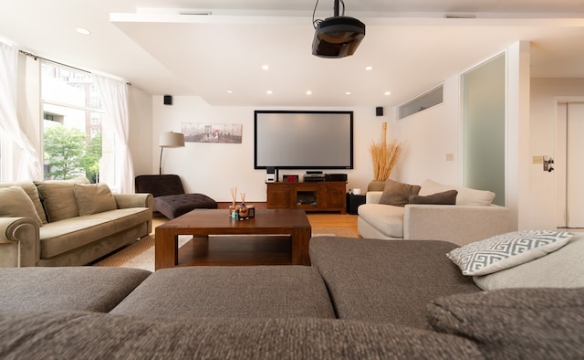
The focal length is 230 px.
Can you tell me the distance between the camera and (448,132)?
3689 mm

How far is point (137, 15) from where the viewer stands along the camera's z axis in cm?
220

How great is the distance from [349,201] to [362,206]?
66.5 inches

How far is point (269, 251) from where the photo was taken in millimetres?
2031

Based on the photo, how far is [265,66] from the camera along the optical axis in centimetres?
317

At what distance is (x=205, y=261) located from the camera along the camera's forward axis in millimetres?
1811

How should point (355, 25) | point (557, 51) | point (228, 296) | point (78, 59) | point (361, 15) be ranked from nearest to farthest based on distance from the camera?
point (228, 296) < point (355, 25) < point (361, 15) < point (557, 51) < point (78, 59)

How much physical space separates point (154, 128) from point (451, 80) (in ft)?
19.2

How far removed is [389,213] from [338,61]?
6.77 ft

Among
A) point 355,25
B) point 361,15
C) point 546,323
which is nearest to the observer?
point 546,323

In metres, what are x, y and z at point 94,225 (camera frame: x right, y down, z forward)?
(-1.89, 0.43, 2.18)

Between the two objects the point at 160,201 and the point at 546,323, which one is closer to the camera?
the point at 546,323

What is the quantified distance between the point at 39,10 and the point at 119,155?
251 centimetres

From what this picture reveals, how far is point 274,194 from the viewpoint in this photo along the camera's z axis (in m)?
4.85

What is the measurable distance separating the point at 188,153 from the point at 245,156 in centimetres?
130

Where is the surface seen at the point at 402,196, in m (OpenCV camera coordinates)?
(1.51, 0.23, 3.12)

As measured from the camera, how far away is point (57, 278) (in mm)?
969

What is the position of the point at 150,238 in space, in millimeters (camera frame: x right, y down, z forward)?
(-1859, 771, 2986)

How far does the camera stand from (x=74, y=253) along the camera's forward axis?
2006 millimetres

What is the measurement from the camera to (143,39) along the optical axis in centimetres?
252

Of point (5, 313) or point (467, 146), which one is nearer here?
point (5, 313)

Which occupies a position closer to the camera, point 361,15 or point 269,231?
point 269,231

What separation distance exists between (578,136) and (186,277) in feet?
19.4
